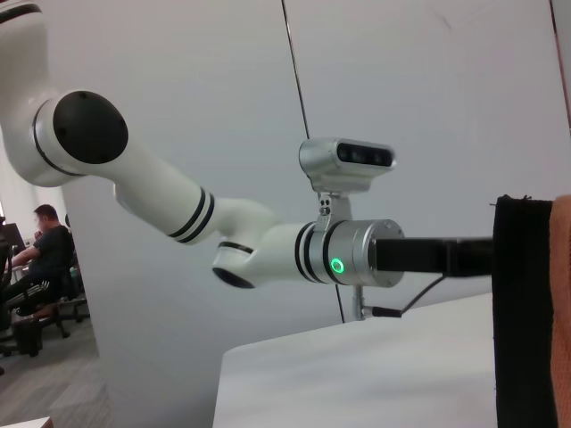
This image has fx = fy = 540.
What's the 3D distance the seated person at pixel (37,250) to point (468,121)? 330.7 centimetres or so.
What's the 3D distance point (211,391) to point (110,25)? 57.9 centimetres or so.
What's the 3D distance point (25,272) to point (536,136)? 347.6 centimetres or so.
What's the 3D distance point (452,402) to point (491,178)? 41.8 centimetres or so.
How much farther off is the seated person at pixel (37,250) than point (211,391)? by 265.9 centimetres
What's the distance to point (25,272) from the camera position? The depth is 356.1 centimetres.
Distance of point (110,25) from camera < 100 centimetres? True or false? true
